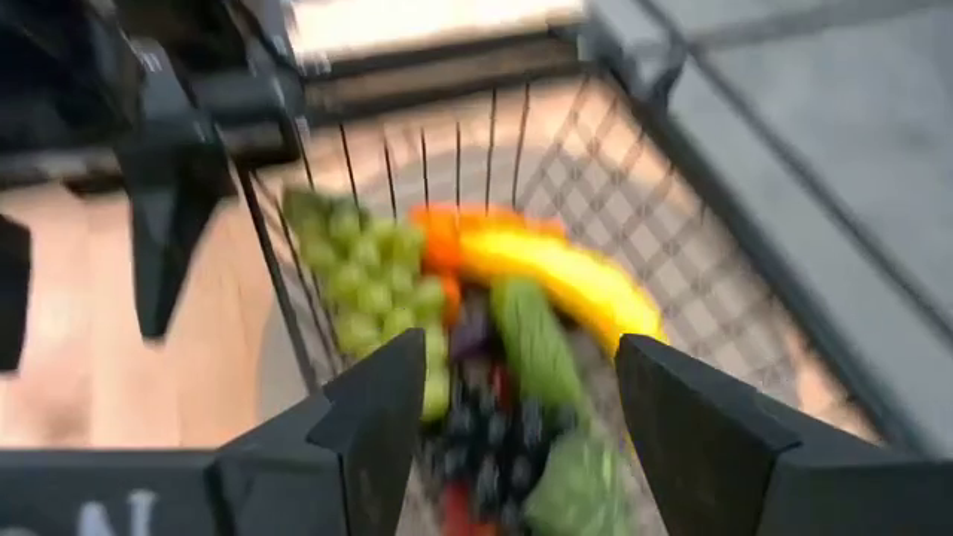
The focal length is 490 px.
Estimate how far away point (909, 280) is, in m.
1.482
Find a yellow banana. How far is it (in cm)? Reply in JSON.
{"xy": [566, 276], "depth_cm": 29.9}
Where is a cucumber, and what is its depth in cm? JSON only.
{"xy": [530, 335], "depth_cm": 27.3}
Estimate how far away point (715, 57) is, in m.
1.995
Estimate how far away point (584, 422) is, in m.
0.246
